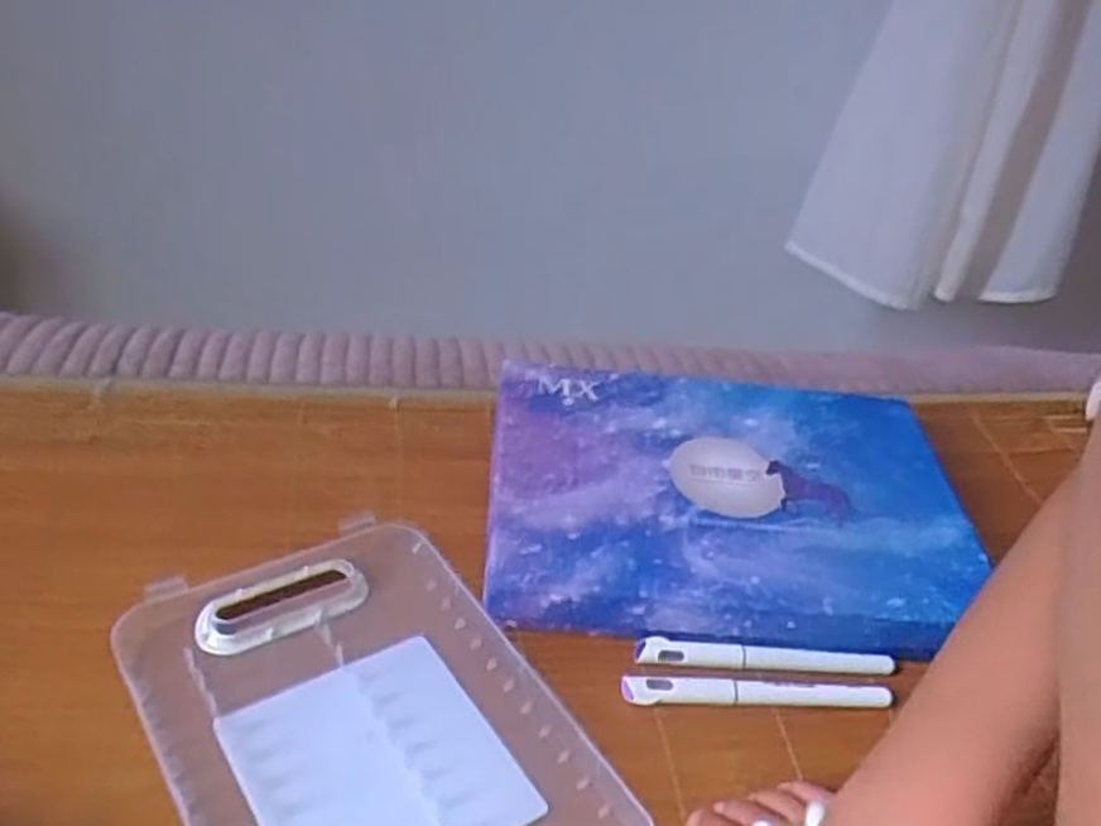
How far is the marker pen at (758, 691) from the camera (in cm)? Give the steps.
Edge pixels: (620, 691), (892, 693)
Physical size across the line of sight ≈ 13.0 cm
Size in pixels = √((892 - 620)² + (693 - 691)²) = 272 px
Focal length ≈ 910 px
Distance from the camera = focal length × physical size / size in pixels = 910 × 13.0 / 272 = 43.5 cm
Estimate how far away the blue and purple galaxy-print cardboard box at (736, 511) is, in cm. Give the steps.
Edge pixels: (487, 521), (991, 562)
Physical size across the line of sight ≈ 28.5 cm
Size in pixels = √((991 - 487)² + (562 - 521)²) = 506 px
Distance from the camera = focal length × physical size / size in pixels = 910 × 28.5 / 506 = 51.3 cm
